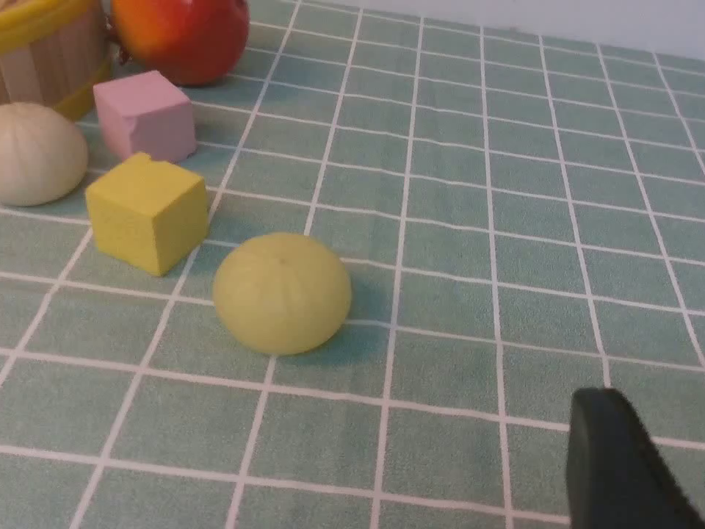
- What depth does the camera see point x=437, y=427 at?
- Roughly 259 millimetres from the viewpoint.
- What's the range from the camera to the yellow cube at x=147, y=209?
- 286 millimetres or so.
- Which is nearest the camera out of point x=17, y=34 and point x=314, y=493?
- Point x=314, y=493 sits closer.
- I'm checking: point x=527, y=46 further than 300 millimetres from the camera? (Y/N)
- Y
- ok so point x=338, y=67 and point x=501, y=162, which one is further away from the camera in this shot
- Point x=338, y=67 is further.
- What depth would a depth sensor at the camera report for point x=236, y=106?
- 418 millimetres, roughly.
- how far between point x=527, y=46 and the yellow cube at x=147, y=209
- About 363 millimetres.
